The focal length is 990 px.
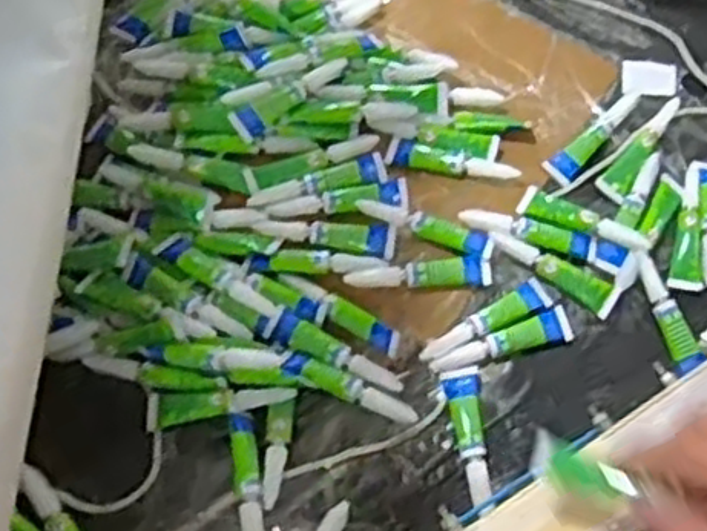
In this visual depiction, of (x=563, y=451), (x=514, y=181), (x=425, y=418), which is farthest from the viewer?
(x=514, y=181)

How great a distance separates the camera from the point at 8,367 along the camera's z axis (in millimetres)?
425

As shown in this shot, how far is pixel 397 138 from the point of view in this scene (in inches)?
24.21

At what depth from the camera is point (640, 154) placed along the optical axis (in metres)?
0.591

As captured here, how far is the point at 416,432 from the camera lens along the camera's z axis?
0.545 m

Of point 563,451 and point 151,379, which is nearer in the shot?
point 563,451

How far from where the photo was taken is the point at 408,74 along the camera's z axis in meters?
0.622

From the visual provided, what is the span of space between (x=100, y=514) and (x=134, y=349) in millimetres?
88

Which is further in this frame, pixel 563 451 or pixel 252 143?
pixel 252 143

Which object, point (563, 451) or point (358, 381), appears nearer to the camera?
point (563, 451)

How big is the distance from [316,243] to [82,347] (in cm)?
14.0

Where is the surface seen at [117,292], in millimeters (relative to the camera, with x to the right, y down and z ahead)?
(-130, 15, 582)

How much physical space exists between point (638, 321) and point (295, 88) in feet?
0.830

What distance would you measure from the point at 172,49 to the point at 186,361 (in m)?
0.209

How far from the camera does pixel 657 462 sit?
41.7 centimetres

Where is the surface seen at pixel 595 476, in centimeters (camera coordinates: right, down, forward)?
(11.1, 9.6, 44.2)

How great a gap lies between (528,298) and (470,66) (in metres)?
0.171

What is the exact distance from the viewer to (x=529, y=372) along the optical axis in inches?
21.66

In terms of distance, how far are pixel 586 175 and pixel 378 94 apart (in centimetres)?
14.0

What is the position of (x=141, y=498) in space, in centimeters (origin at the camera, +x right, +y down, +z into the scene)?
(-10.8, 12.1, 54.2)

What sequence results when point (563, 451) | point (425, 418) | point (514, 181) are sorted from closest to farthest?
point (563, 451), point (425, 418), point (514, 181)

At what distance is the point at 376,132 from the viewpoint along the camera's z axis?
0.616 meters

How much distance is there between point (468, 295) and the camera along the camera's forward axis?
572 mm
